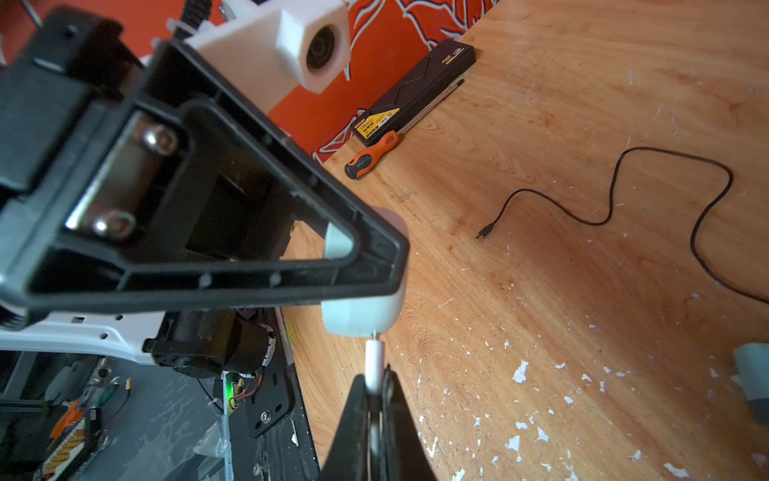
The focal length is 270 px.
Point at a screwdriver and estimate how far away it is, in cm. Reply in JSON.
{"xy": [364, 161], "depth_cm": 47.4}
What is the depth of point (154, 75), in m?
0.068
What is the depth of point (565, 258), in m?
0.277
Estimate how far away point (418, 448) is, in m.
0.064
